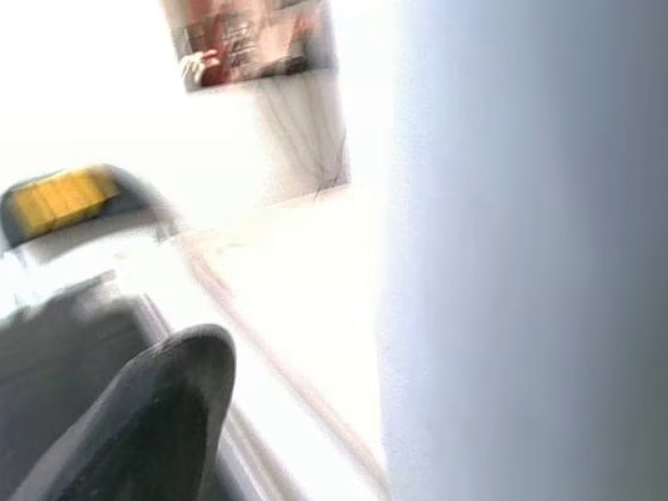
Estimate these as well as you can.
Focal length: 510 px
<question>is point (x=531, y=229) nearer to camera compared to point (x=323, y=455)</question>
<answer>Yes.</answer>
<question>Is the leg located at (x=575, y=281) more distant from the camera than 30 centimeters?</question>
<answer>No.</answer>
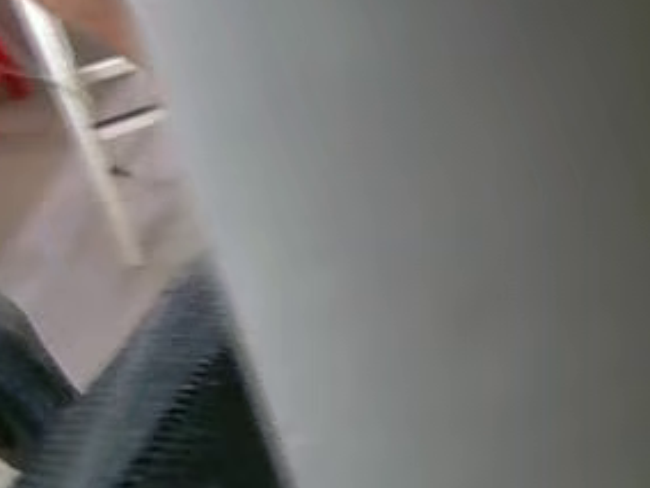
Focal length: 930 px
<question>Is point (x=639, y=10) more distant from the camera than 2 centimeters?</question>
<answer>Yes.</answer>
